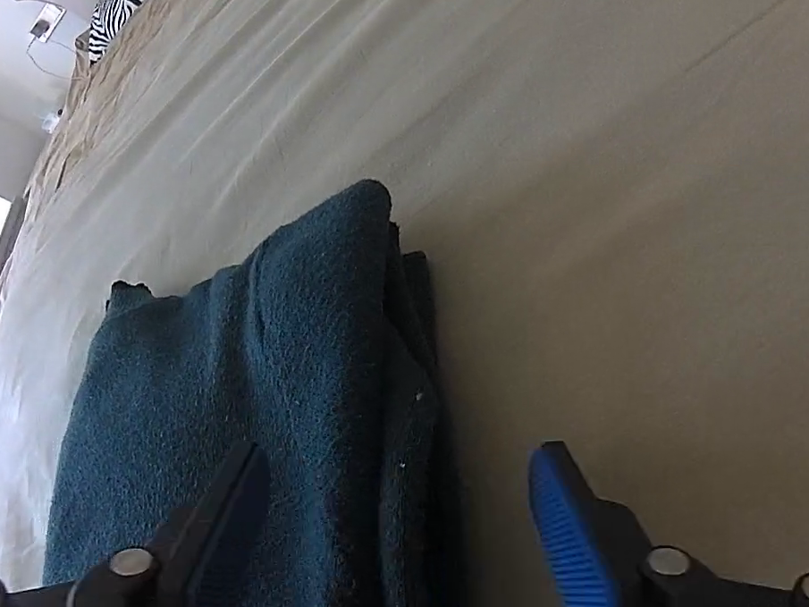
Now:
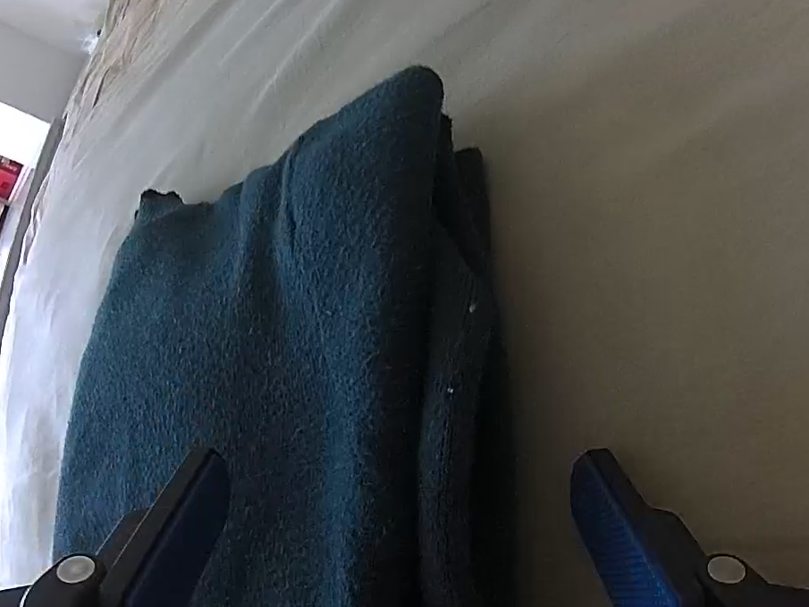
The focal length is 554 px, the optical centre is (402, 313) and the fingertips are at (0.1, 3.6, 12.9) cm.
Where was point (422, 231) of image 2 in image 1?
[376, 333]
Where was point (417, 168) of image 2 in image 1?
[369, 276]
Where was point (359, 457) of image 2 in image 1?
[329, 524]
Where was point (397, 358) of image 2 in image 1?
[357, 442]
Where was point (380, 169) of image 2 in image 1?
[337, 278]
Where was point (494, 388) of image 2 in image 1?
[441, 469]
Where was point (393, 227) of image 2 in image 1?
[350, 329]
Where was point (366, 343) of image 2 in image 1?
[330, 429]
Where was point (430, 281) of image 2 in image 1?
[383, 376]
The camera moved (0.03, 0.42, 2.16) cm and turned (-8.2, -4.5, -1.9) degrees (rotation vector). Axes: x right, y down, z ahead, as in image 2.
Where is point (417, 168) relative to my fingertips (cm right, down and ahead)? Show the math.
In image 1: (369, 276)
Lens distortion: too large to triangulate
Estimated depth ≈ 16.2 cm
Right of the camera = (x − centre x) × depth ÷ focal length = (417 − 402) × 16.2 ÷ 554 = 0.4 cm
Down from the camera = (y − centre y) × depth ÷ focal length = (168 − 313) × 16.2 ÷ 554 = -4.2 cm
Offset = (right, down, depth) − fingertips = (0.4, -4.2, 16.2) − (0.1, 3.6, 12.9) = (0.3, -7.8, 3.3) cm
Would the fingertips close on that exact spot? no
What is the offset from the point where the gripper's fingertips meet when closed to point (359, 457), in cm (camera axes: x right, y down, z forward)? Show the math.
In image 1: (329, 524)
Lens distortion: too large to triangulate
Estimated depth ≈ 13.0 cm
Right of the camera = (x − centre x) × depth ÷ focal length = (359 − 402) × 13.0 ÷ 554 = -1.0 cm
Down from the camera = (y − centre y) × depth ÷ focal length = (457 − 313) × 13.0 ÷ 554 = 3.4 cm
Offset = (right, down, depth) − fingertips = (-1.0, 3.4, 13.0) − (0.1, 3.6, 12.9) = (-1.1, -0.2, 0.1) cm
Would the fingertips close on that exact spot? yes
